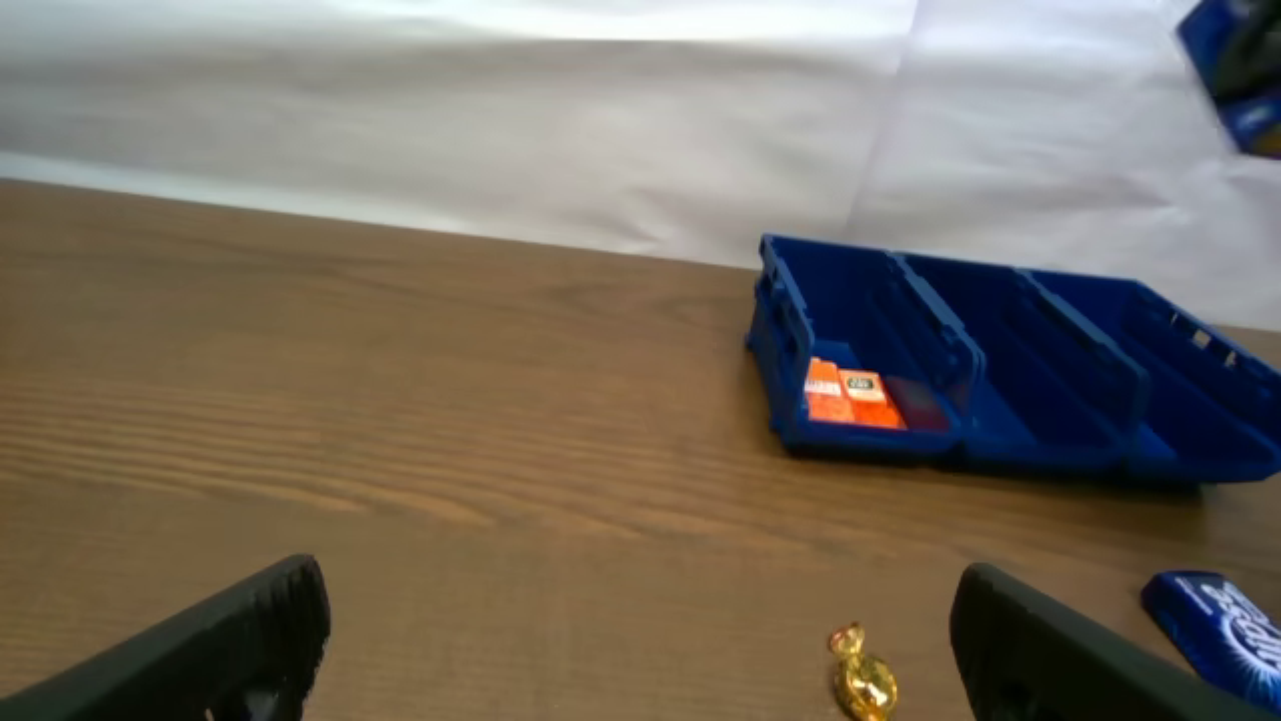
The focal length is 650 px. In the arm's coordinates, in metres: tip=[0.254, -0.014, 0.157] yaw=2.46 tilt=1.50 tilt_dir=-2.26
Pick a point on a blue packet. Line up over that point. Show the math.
Blue packet: pixel (1225, 633)
Where the gripper would land: below the picture
Offset right in the picture ≈ 0.277 m
Offset up in the picture ≈ 0.135 m
Picture right, in the arm's axes = (cos(yaw), sin(yaw)) = (cos(2.46), sin(2.46)) = (-0.777, 0.630)
Picture up, in the arm's axes = (-sin(yaw), cos(yaw)) = (-0.630, -0.777)
Move = offset right × picture right + offset up × picture up = 0.277 × (-0.777, 0.630) + 0.135 × (-0.630, -0.777) = (-0.300, 0.070) m
Goal = tip + move = (0.254, -0.014) + (-0.300, 0.070) = (-0.046, 0.056) m
Length of the move = √((-0.300)² + 0.070²) = 0.308 m
Lined up before moving (within 0.02 m)? 0.308 ≥ 0.02, so no
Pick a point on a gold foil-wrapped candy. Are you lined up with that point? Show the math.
Gold foil-wrapped candy: pixel (865, 681)
Where the gripper would land: below the picture
Offset right in the picture ≈ 0.114 m
Offset up in the picture ≈ 0.100 m
Picture right, in the arm's axes = (cos(yaw), sin(yaw)) = (cos(2.46), sin(2.46)) = (-0.777, 0.630)
Picture up, in the arm's axes = (-sin(yaw), cos(yaw)) = (-0.630, -0.777)
Move = offset right × picture right + offset up × picture up = 0.114 × (-0.777, 0.630) + 0.100 × (-0.630, -0.777) = (-0.152, -0.006) m
Goal = tip + move = (0.254, -0.014) + (-0.152, -0.006) = (0.102, -0.020) m
Length of the move = √((-0.152)² + (-0.006)²) = 0.152 m
Lined up (within 0.02 m)? 0.152 ≥ 0.02, so no
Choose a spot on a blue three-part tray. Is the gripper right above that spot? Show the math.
Blue three-part tray: pixel (1055, 373)
Where the gripper would land: below the picture
Offset right in the picture ≈ 0.281 m
Offset up in the picture ≈ 0.311 m
Picture right, in the arm's axes = (cos(yaw), sin(yaw)) = (cos(2.46), sin(2.46)) = (-0.777, 0.630)
Picture up, in the arm's axes = (-sin(yaw), cos(yaw)) = (-0.630, -0.777)
Move = offset right × picture right + offset up × picture up = 0.281 × (-0.777, 0.630) + 0.311 × (-0.630, -0.777) = (-0.414, -0.065) m
Goal = tip + move = (0.254, -0.014) + (-0.414, -0.065) = (-0.160, -0.079) m
Length of the move = √((-0.414)² + (-0.065)²) = 0.419 m
Lined up (within 0.02 m)? 0.419 ≥ 0.02, so no
